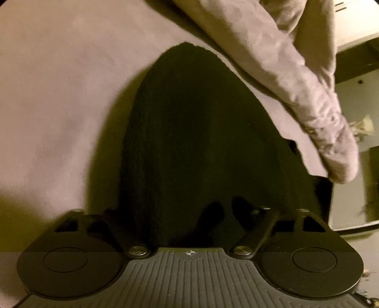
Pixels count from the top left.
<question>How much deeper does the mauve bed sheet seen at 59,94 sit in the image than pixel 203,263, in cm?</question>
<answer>roughly 5.0 centimeters</answer>
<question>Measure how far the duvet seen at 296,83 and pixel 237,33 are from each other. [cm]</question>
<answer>roughly 20.4 centimeters</answer>
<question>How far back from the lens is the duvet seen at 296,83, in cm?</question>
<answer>roughly 34.6 centimeters</answer>
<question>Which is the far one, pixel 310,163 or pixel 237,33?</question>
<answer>pixel 310,163</answer>
